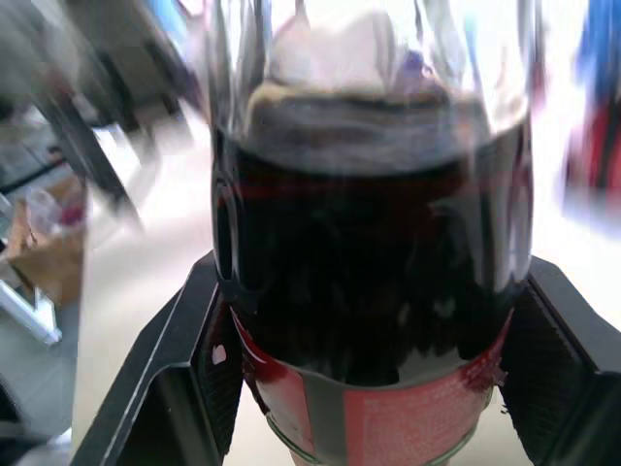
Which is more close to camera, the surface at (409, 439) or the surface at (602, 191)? The surface at (409, 439).
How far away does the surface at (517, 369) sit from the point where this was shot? Approximately 0.066 m.
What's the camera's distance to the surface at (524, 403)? Approximately 0.065 m.
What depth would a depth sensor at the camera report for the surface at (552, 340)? Approximately 0.061 m.
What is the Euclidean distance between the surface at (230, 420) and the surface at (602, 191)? Approximately 0.252 m.
